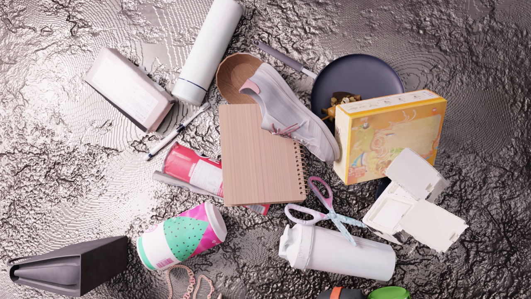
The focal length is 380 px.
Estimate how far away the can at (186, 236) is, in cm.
77.1
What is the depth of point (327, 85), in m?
0.800
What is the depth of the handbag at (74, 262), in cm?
73.6
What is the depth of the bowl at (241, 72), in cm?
79.8
